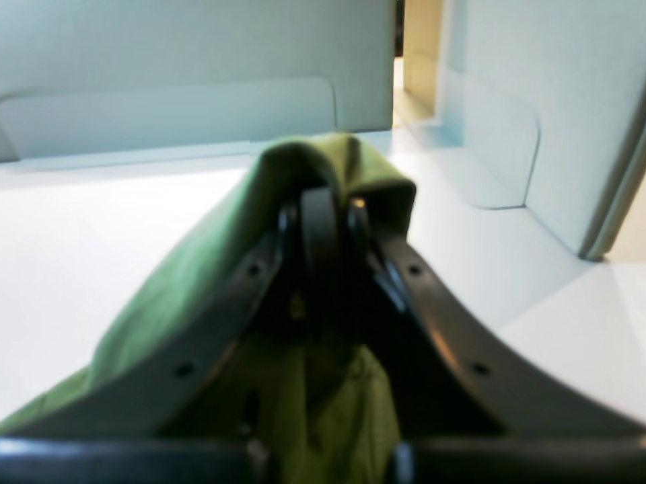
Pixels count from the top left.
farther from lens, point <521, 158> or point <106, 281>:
point <521, 158>
